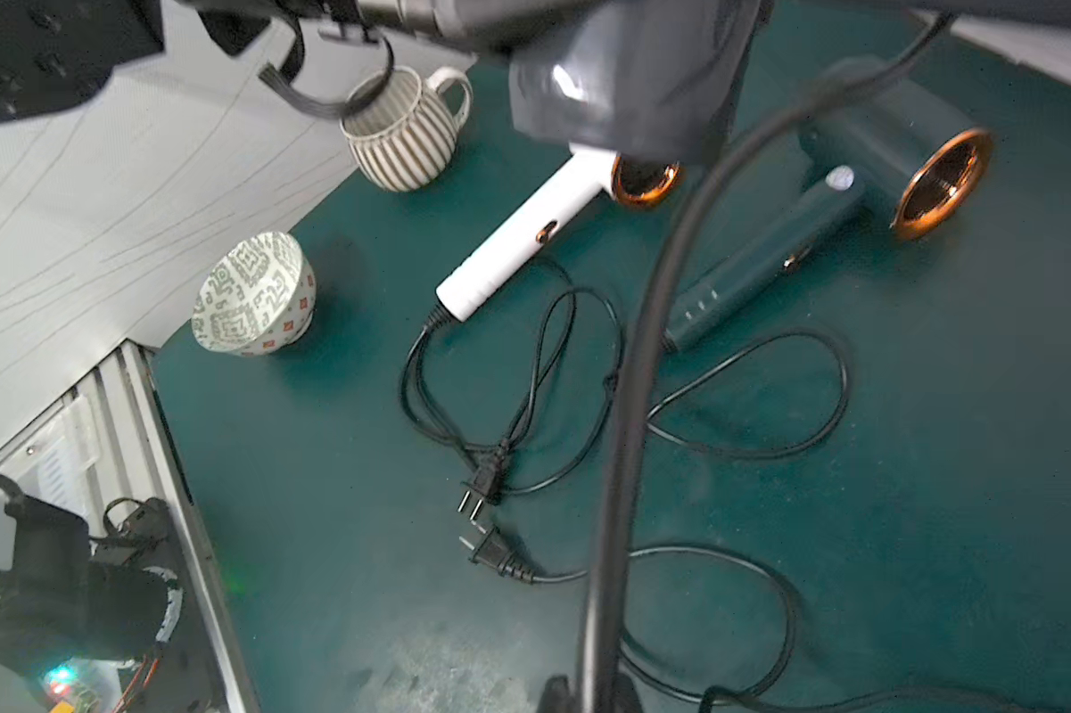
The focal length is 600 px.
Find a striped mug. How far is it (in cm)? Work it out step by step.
Pixel: (401, 137)
Edge pixels: (382, 92), (449, 158)
Size in the image = √((449 − 382)² + (158 − 92)²) = 94 px
Physical size ≈ 8.8 cm
Distance from the camera = focal length × physical size / size in the image = 600 × 8.8 / 94 = 56.2 cm
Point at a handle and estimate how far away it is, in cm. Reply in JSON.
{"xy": [443, 78], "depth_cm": 58.3}
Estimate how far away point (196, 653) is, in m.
0.459
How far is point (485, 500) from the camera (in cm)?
43.8
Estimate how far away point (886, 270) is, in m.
0.424
